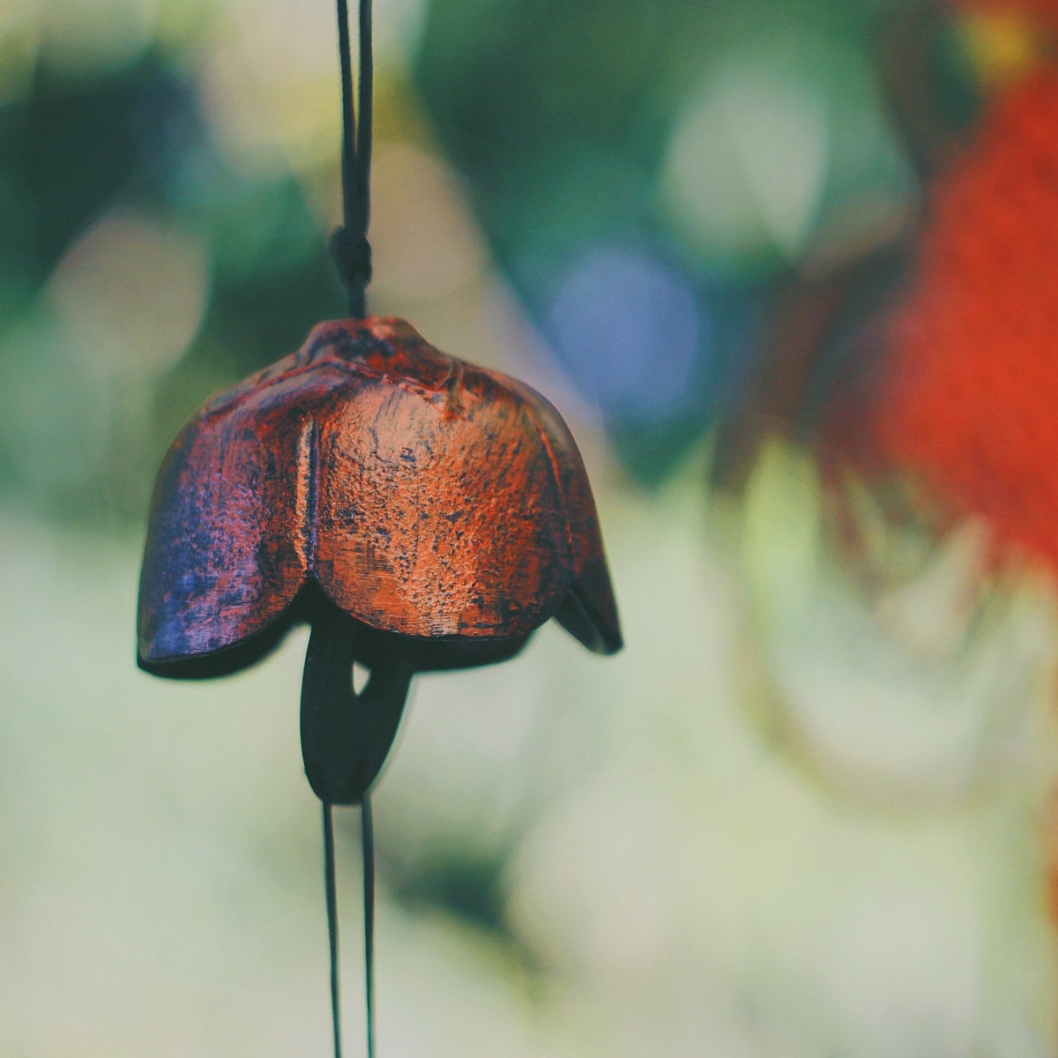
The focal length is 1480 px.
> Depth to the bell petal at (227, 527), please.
The bell petal at (227, 527) sits about 6 inches away.
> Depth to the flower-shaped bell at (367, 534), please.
The flower-shaped bell at (367, 534) sits about 6 inches away.
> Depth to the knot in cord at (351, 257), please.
The knot in cord at (351, 257) sits about 7 inches away.
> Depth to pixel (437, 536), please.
Pixel (437, 536) sits about 6 inches away.
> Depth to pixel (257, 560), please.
Pixel (257, 560) sits about 6 inches away.
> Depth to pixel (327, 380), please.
Pixel (327, 380) sits about 6 inches away.
